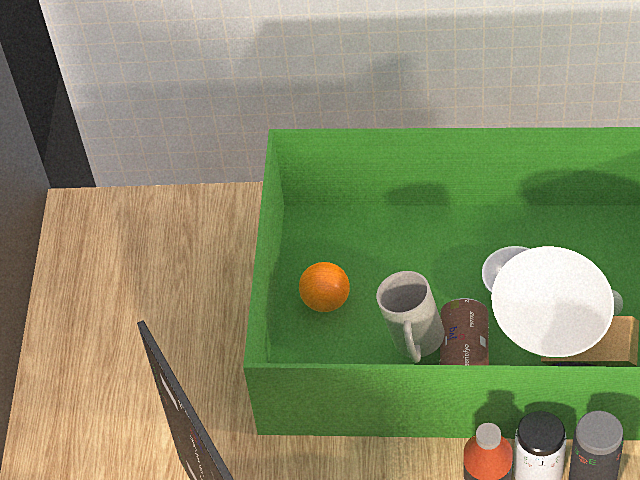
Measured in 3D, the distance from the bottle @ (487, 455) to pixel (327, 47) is 0.87 meters.
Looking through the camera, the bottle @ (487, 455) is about 1.81 meters away.
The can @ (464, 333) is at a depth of 2.00 meters.
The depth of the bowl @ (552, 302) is 1.97 meters.
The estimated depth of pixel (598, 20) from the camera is 2.36 meters.
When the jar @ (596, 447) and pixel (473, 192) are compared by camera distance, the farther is pixel (473, 192).
